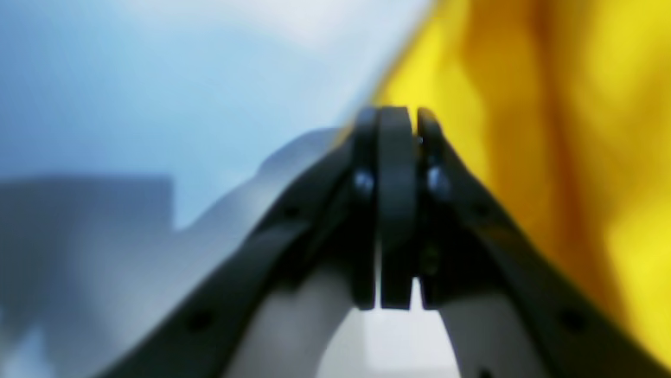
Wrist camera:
viewer distance to the point at <121, 311>: 13.9 centimeters
the point at <121, 311> distance from the point at <302, 132>: 7.0 centimeters
the point at <302, 132> camera depth: 13.7 centimeters
measured depth of the point at <73, 180>: 13.8 centimeters
distance from camera to the point at <235, 80>: 13.6 centimeters
further back: the point at <113, 304> or the point at <494, 360>: The point at <113, 304>
the point at <115, 267> z distance from camera: 13.9 centimeters
